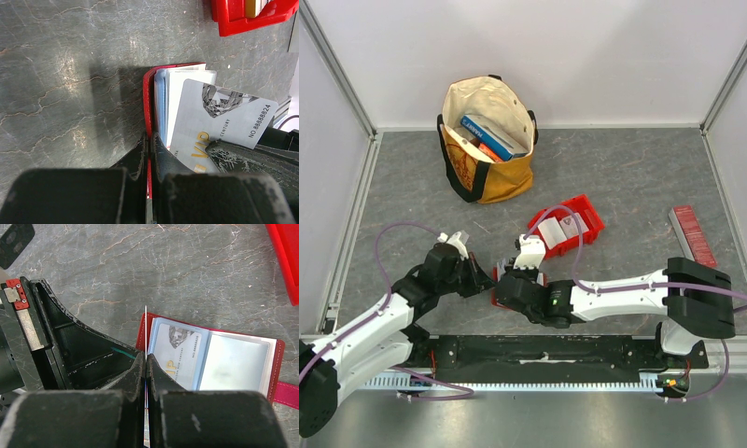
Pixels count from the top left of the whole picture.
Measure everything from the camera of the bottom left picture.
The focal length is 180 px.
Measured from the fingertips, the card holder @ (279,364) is 14.0 centimetres away.
